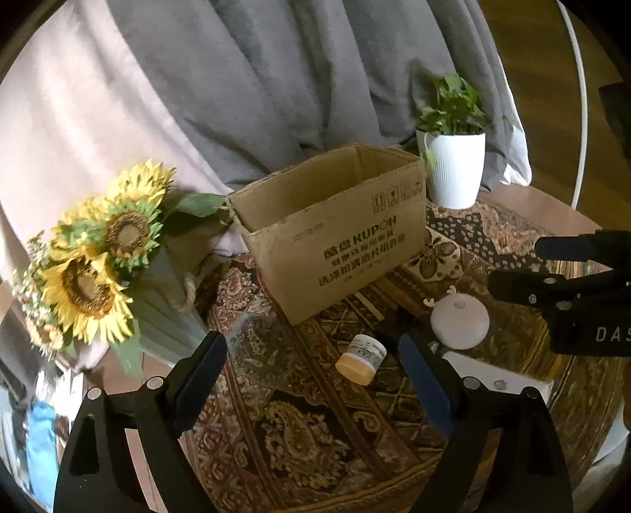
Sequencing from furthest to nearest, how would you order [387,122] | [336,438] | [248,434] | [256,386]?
[387,122]
[256,386]
[248,434]
[336,438]

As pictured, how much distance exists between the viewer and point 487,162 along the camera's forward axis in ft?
1.320

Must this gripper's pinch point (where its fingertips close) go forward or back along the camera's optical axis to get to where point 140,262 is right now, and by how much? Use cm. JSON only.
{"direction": "forward", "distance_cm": 3.0}

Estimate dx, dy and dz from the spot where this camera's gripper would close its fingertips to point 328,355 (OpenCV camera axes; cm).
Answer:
(1.8, 6.8, 14.0)

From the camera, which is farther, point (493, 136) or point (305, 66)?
point (493, 136)

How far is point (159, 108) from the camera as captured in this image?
28.6 centimetres

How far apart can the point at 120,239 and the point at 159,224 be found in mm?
42

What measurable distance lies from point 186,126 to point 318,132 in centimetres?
24.0

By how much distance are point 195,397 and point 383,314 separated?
0.255m

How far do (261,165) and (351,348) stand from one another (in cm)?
34.6

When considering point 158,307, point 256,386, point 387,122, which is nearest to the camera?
point 158,307

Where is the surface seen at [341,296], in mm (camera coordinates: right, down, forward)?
(38, 38, 320)

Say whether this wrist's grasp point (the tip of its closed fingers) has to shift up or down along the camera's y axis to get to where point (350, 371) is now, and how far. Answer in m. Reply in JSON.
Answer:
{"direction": "down", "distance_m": 0.065}

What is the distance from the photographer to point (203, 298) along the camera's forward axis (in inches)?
15.95

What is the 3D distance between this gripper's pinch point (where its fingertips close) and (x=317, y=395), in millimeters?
148

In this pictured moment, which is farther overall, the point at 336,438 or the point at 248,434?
the point at 248,434

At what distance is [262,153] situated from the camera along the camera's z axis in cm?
36.2

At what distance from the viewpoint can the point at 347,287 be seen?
0.315m

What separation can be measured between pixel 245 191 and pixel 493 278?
319mm

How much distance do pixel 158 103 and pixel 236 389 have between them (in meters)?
0.469

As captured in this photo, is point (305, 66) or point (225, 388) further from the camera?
point (305, 66)

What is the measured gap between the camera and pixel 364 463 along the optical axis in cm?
16.7

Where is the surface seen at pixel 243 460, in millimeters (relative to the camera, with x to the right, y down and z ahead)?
(-74, 206, 191)

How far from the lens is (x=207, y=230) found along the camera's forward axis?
1.345 ft

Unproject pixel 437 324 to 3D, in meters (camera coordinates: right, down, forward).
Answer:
(0.135, 0.061, 0.234)

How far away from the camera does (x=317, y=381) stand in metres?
0.250

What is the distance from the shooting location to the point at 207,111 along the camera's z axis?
0.294 m
